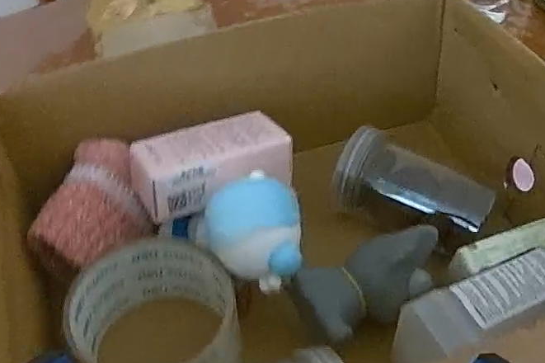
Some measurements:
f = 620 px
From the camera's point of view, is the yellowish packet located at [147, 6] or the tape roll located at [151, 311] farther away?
The yellowish packet.
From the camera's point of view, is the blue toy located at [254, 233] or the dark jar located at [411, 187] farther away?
The dark jar.
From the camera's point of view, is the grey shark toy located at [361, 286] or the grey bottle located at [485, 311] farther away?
The grey shark toy.
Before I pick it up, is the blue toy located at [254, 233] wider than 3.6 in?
No.
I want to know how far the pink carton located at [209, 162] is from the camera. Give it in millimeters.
310 mm.
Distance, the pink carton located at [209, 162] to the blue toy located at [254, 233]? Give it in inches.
2.0 in.
